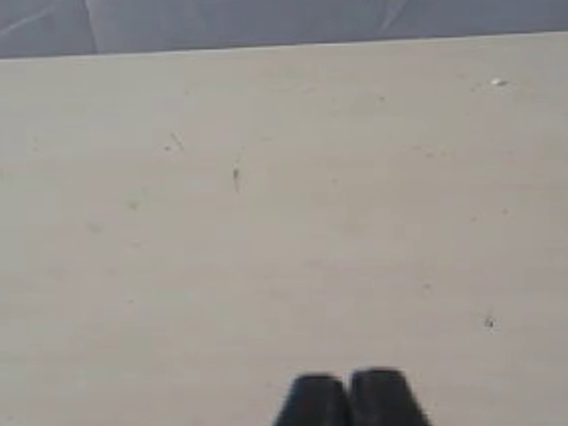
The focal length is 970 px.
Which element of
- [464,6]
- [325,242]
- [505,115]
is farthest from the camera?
[464,6]

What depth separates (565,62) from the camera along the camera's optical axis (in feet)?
2.085

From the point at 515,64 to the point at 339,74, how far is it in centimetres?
11.8

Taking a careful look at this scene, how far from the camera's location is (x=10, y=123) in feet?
2.064

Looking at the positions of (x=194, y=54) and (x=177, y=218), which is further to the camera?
(x=194, y=54)

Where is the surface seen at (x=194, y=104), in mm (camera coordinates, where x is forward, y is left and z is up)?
(632, 57, 70)

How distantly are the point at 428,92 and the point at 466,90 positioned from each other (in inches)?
0.94

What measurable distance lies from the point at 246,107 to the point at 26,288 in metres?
0.203

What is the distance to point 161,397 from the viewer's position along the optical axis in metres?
0.402

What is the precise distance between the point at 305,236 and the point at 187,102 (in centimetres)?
18.3

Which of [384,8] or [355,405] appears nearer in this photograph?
[355,405]

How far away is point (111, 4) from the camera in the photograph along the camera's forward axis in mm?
842

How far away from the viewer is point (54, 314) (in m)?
0.457

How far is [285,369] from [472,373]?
7.7 centimetres

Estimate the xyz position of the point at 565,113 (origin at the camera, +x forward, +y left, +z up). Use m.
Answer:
(0.575, -0.168, 0.059)

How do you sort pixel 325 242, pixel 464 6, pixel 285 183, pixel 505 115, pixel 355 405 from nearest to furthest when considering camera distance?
pixel 355 405 → pixel 325 242 → pixel 285 183 → pixel 505 115 → pixel 464 6

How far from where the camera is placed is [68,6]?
33.46 inches

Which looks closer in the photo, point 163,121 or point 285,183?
point 285,183

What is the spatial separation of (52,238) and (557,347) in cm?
26.0

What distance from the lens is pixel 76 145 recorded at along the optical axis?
0.596m

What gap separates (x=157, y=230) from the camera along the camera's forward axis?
50.7 centimetres

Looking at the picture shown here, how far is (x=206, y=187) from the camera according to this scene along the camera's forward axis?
0.541 metres

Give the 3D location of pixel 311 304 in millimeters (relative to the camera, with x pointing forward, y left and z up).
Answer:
(444, -13, -41)
